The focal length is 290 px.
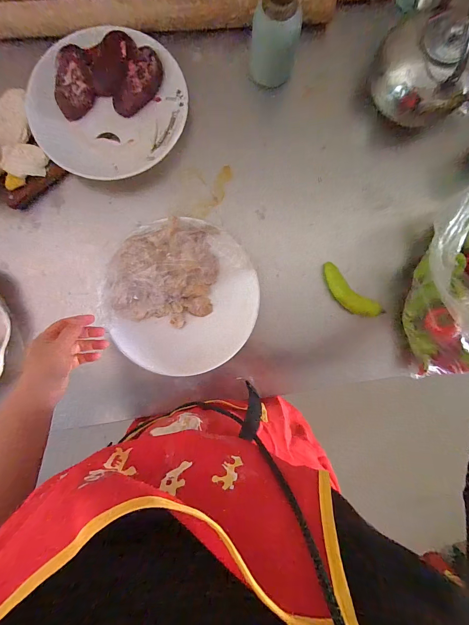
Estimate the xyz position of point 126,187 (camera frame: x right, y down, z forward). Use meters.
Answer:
(-0.191, -0.221, 0.506)

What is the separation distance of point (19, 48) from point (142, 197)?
31.7cm

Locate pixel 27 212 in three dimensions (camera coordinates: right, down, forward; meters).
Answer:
(-0.366, -0.177, 0.505)

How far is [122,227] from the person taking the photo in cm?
51.6

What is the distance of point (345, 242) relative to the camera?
1.702 ft

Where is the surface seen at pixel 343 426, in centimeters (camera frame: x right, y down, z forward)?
(19.5, 20.5, 51.3)

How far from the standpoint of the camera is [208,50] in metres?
0.514

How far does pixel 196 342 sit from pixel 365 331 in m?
0.305

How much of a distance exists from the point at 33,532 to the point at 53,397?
9.41 inches

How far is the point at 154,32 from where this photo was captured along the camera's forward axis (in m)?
0.499

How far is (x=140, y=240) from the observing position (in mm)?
476

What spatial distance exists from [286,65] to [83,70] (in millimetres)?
339

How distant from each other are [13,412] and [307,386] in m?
0.442

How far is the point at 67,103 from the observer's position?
47.8 cm

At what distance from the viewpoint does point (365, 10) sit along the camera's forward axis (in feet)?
1.539

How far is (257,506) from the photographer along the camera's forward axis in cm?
19.0

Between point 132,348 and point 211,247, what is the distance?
0.217 meters

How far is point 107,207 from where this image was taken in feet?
1.681
